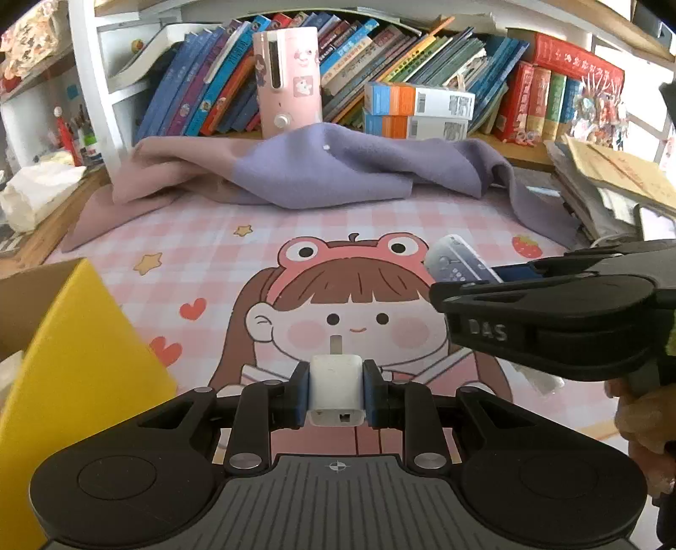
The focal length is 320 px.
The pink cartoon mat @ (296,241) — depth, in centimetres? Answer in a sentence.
The distance between the lens and the pink cartoon mat @ (296,241) is 30.1 centimetres.
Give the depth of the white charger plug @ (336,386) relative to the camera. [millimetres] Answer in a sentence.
Relative to the camera, the white charger plug @ (336,386) sits at a depth of 118 millimetres.
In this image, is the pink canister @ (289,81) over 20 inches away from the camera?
No
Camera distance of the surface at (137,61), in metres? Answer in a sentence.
The distance from the camera to the surface at (137,61) is 0.297 metres.
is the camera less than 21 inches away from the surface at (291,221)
Yes
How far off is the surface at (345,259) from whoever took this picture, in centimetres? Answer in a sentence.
Measured from the camera, the surface at (345,259) is 28.1 centimetres away.
